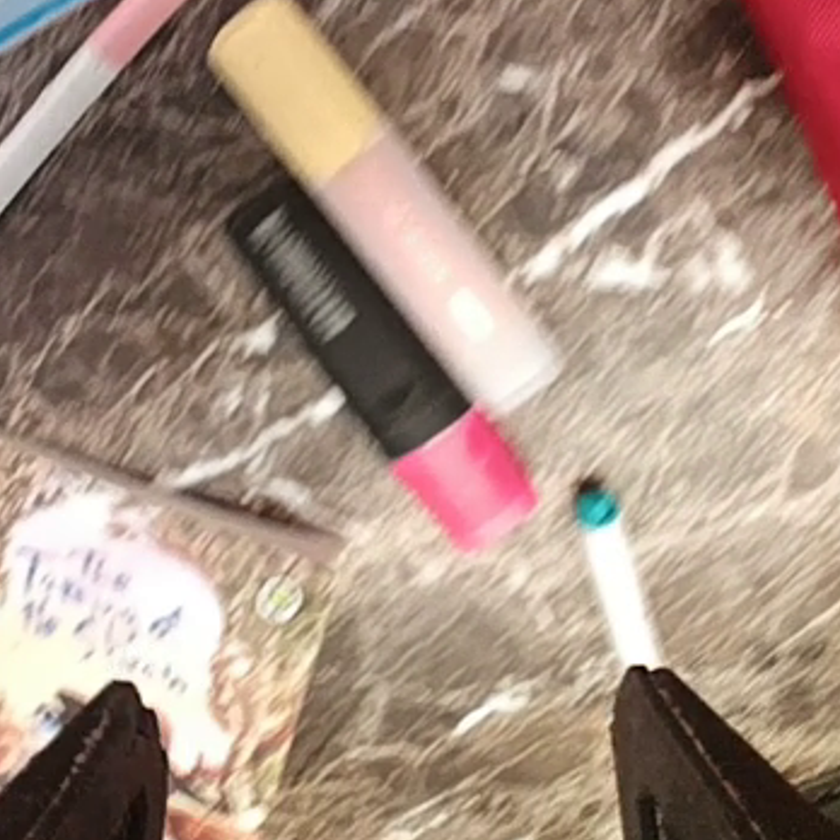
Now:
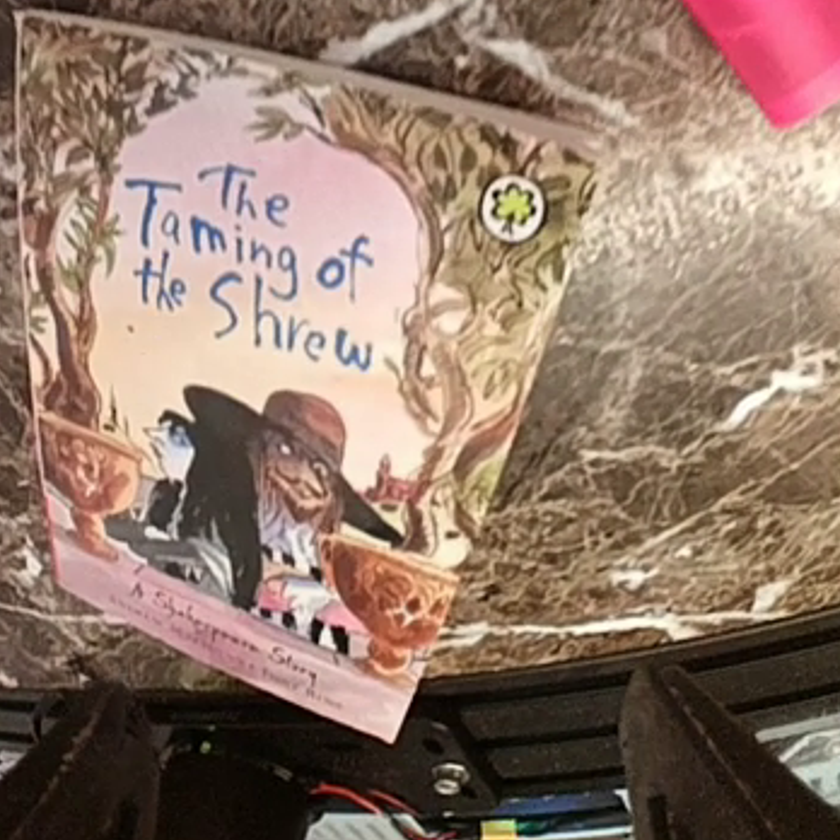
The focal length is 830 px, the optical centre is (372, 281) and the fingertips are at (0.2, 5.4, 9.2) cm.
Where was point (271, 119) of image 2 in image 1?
[119, 524]
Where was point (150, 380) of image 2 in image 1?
[30, 682]
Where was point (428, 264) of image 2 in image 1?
[224, 629]
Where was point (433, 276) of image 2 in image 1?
[228, 637]
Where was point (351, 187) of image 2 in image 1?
[172, 575]
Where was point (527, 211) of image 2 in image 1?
[289, 601]
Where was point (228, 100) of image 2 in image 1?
[90, 506]
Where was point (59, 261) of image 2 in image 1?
out of view
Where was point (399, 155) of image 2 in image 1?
[204, 559]
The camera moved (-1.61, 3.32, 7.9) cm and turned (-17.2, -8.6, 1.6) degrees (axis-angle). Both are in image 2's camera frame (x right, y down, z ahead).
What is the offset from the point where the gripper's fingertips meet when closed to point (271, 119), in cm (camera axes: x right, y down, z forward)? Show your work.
Same point in image 1: (119, 524)
Lens distortion: too large to triangulate
Depth by eye ≈ 16.3 cm
Right of the camera = (x - centre x) * depth / focal length = (271 - 372) * 16.3 / 830 = -2.0 cm
Down from the camera = (y - centre y) * depth / focal length = (119 - 281) * 16.3 / 830 = -3.2 cm
Offset = (right, down, depth) - fingertips = (-2.0, -3.2, 16.3) - (0.2, 5.4, 9.2) = (-2.2, -8.6, 7.1) cm
Between the fingers? no
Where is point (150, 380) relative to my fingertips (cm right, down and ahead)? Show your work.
Same point in image 1: (30, 682)
Lens distortion: too large to triangulate
Depth by eye ≈ 20.6 cm
Right of the camera ≈ -5.7 cm
Down from the camera ≈ 2.5 cm
Offset = (right, down, depth) - fingertips = (-5.7, 2.5, 20.6) - (0.2, 5.4, 9.2) = (-5.9, -2.9, 11.4) cm
Between the fingers? no
